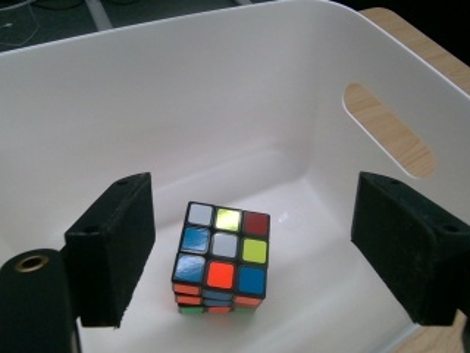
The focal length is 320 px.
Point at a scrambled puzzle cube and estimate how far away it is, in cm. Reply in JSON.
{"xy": [222, 258], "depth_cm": 19.4}
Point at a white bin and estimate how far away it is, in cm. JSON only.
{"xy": [194, 99], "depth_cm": 22.9}
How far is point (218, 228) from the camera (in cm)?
20.4
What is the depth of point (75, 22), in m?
1.51
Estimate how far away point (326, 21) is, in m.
0.22
